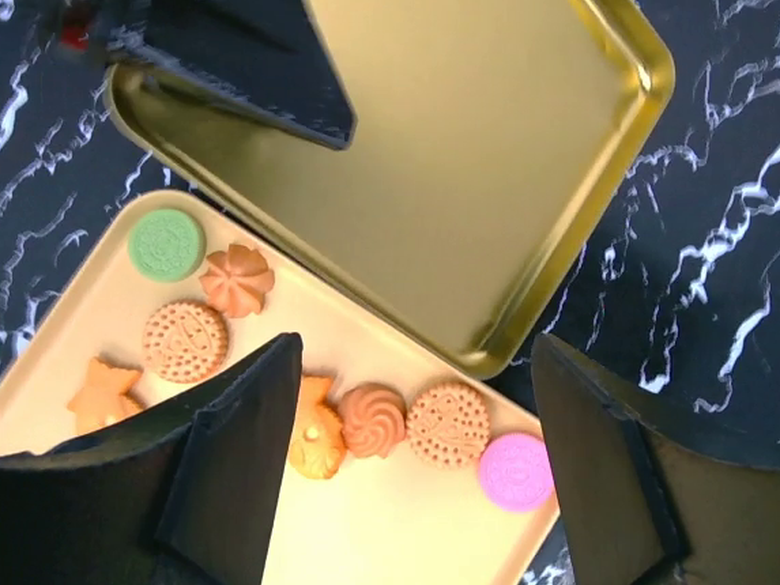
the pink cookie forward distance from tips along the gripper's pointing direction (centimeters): 2.4
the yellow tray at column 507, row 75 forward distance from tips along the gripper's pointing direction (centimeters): 13.7
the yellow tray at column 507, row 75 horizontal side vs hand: right
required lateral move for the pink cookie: right
